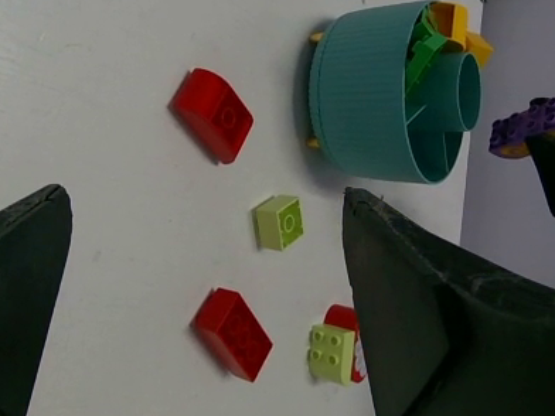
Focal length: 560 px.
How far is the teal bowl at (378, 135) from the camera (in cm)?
43.4
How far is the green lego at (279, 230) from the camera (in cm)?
42.0
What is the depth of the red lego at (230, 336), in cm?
37.3
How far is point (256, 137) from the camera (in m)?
0.420
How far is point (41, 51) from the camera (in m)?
0.280
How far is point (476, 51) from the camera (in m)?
0.458
